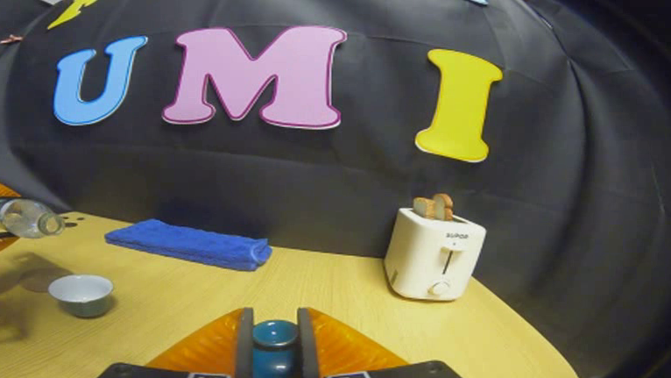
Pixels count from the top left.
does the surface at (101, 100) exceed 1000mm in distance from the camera no
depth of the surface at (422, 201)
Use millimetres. ~483mm
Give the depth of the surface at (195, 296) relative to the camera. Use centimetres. ~33.8cm
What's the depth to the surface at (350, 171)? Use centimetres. ~58.4cm
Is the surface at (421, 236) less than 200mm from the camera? no
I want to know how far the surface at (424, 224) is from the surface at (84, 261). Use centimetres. ~59.8cm
